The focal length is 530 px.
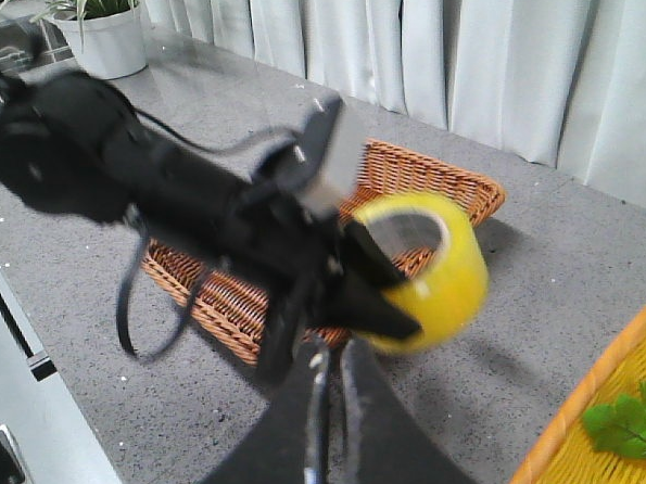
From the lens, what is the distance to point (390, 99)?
0.883 m

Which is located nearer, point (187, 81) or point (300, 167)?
point (300, 167)

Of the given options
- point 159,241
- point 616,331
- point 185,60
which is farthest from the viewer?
point 185,60

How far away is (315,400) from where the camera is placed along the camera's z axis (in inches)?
3.61

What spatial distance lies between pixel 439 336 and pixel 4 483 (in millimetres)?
468

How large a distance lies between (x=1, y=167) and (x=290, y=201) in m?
0.137

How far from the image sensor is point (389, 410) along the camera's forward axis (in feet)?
0.275

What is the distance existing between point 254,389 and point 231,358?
4.4 cm

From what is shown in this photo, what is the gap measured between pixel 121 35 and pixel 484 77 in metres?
0.757

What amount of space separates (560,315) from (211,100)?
2.453 ft

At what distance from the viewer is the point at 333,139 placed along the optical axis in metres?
0.249

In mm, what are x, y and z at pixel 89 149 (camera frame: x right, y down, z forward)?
(-109, -43, 250)

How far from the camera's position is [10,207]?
0.756 meters

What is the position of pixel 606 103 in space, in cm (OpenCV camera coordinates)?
(31.6, -15.5, 59.4)

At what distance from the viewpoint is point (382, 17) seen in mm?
800

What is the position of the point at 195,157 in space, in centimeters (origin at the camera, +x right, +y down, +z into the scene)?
(-6.8, -4.5, 28.3)

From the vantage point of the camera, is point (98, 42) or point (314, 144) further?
point (98, 42)

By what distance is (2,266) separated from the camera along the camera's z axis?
651mm

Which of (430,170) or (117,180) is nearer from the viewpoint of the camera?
(117,180)

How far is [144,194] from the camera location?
26.4cm

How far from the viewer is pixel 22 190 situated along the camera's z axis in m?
0.260

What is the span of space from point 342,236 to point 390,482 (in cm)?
25.1

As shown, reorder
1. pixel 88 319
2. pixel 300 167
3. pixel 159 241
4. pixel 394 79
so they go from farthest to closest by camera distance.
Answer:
pixel 394 79 > pixel 88 319 > pixel 159 241 > pixel 300 167
